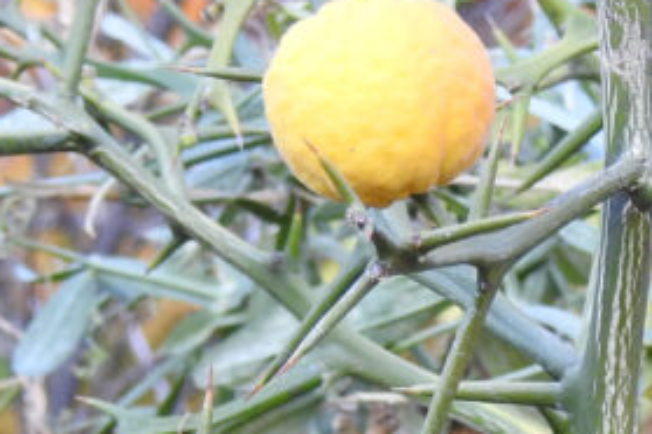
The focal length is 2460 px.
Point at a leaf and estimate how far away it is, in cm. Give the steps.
Position in the image: (57, 327)
Opposite edges: (22, 376), (94, 276)
Span in the image = √((94 − 22)² + (376 − 276)²) = 123 px
Real span ≈ 2.6 cm
Depth = focal length × real span / span in the image = 2460 × 2.6 / 123 = 52.0 cm
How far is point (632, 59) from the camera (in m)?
0.345
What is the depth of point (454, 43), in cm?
34.6
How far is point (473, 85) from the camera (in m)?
0.347
